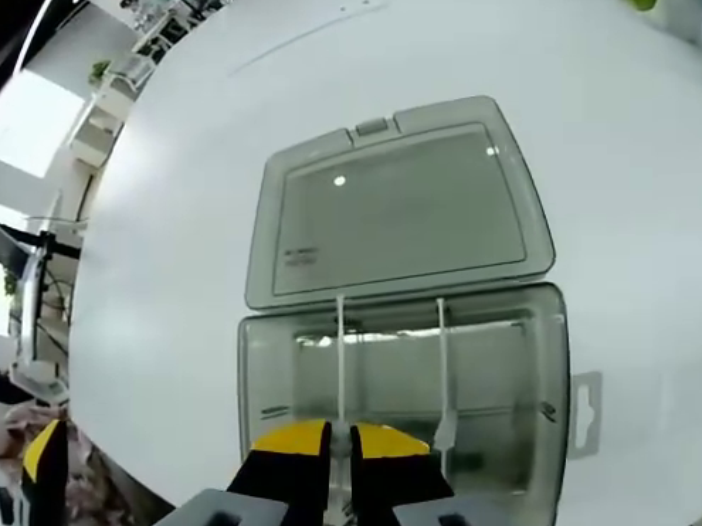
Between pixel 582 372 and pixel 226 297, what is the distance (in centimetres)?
25.3

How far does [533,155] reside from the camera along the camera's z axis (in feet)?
0.522

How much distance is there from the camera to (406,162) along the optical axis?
0.537 ft

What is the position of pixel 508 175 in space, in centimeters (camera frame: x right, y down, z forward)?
(8.0, -4.6, 13.3)

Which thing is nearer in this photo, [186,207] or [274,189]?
[274,189]

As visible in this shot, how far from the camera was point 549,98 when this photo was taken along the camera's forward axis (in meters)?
0.163

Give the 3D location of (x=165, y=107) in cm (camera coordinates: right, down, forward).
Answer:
(-36.9, -32.7, 46.2)

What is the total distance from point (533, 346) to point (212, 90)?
50.1 centimetres

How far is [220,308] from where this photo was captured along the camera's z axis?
0.748 ft

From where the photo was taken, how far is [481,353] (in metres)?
0.143

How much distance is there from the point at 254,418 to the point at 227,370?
0.078 meters

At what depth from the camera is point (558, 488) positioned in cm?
7.2

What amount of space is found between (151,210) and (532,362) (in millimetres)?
438

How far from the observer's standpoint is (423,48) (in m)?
0.223

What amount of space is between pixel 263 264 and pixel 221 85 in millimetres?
350

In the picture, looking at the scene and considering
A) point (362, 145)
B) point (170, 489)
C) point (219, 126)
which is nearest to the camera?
point (362, 145)

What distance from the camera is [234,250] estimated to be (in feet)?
0.782

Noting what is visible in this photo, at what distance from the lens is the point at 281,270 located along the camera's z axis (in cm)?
17.4

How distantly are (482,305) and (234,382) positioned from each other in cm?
18.0

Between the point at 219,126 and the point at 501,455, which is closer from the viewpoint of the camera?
the point at 501,455

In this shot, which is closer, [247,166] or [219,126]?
[247,166]

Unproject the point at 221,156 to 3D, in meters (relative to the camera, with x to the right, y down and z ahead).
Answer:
(-0.138, -0.118, 0.291)

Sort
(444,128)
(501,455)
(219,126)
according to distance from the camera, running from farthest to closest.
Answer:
1. (219,126)
2. (444,128)
3. (501,455)
